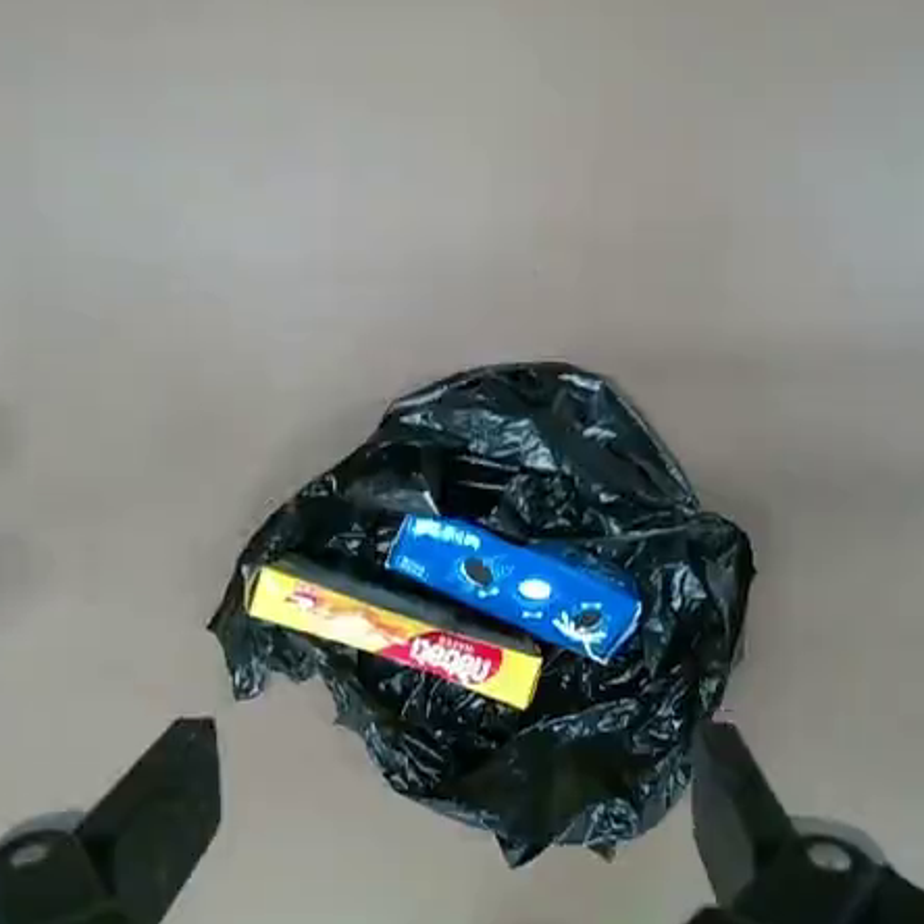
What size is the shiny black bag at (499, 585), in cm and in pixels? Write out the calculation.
Physical size ≈ 33.3 cm
Endpoints: (322, 477), (709, 714)
Size in pixels = √((709 - 322)² + (714 - 477)²) = 454 px
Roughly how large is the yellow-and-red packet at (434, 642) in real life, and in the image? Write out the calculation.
Physical size ≈ 20.3 cm
Endpoints: (251, 580), (537, 677)
Size in pixels = √((537 - 251)² + (677 - 580)²) = 302 px
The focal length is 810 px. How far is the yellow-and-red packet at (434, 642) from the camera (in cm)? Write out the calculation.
Depth = focal length × physical size / size in pixels = 810 × 20.3 / 302 = 54.4 cm
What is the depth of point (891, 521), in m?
0.612
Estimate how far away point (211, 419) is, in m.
0.601
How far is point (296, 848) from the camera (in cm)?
68.8
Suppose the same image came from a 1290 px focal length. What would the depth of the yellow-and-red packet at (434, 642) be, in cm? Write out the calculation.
Depth = focal length × physical size / size in pixels = 1290 × 20.3 / 302 = 86.7 cm
